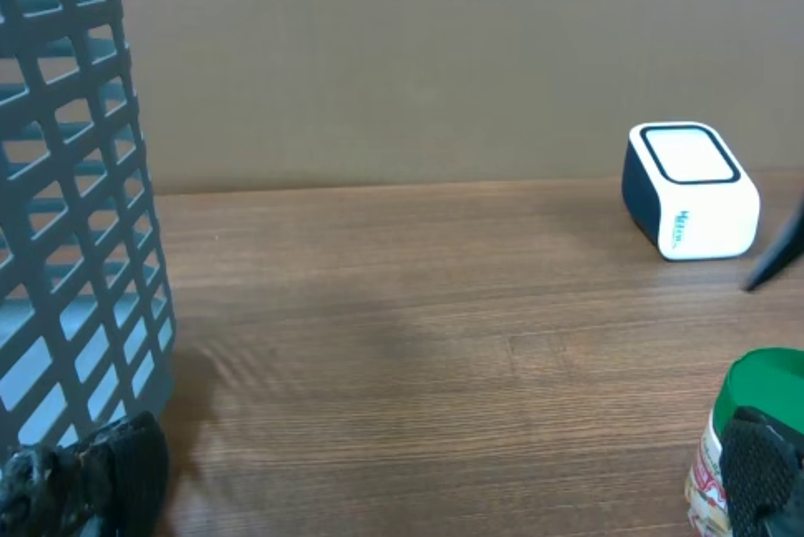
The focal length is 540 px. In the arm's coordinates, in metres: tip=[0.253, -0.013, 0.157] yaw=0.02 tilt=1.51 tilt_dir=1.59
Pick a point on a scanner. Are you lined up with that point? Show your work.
Scanner: at (690, 193)
Spot straight below the gripper: below the image
Offset right in the image ≈ 0.201 m
Offset up in the image ≈ 0.350 m
Image right, in the arm's axes = (cos(yaw), sin(yaw)) = (cos(0.02), sin(0.02)) = (1.000, 0.020)
Image up, in the arm's axes = (-sin(yaw), cos(yaw)) = (-0.020, 1.000)
Move = offset right × image right + offset up × image up = 0.201 × (1.000, 0.020) + 0.350 × (-0.020, 1.000) = (0.194, 0.354) m
Target = tip + move = (0.253, -0.013) + (0.194, 0.354) = (0.447, 0.341) m
Distance to move = √(0.194² + 0.354²) = 0.404 m
Lined up (within 0.02 m)? 0.404 ≥ 0.02, so no
